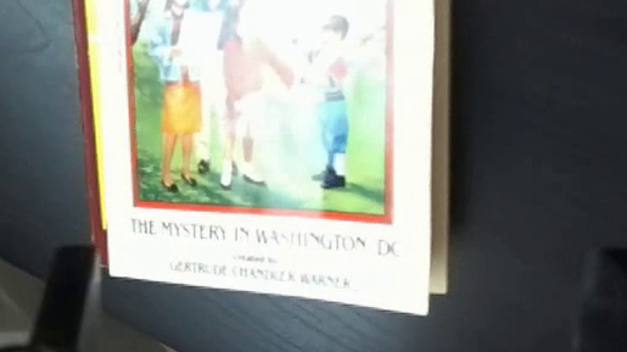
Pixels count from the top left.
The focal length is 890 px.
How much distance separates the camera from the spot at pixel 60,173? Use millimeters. 398mm.
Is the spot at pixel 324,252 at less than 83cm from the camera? Yes.
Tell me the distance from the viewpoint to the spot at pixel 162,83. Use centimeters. 37.2cm.
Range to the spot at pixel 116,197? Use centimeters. 38.5cm.
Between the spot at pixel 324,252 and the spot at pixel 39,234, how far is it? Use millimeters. 136mm.
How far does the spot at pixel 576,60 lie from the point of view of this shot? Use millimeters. 358mm.
